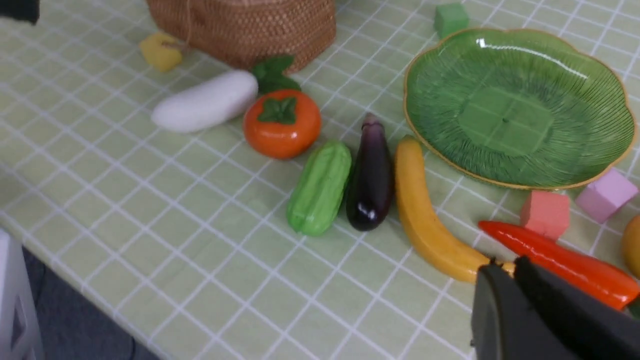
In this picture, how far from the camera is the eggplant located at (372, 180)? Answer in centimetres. 45.9 centimetres
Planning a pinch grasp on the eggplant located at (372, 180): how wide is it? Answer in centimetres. 4.4 centimetres
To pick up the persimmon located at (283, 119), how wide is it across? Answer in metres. 0.085 metres
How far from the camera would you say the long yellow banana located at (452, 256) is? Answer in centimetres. 41.7 centimetres
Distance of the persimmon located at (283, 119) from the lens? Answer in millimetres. 483 millimetres
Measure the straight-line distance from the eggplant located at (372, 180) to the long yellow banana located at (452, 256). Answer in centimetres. 10.8 centimetres
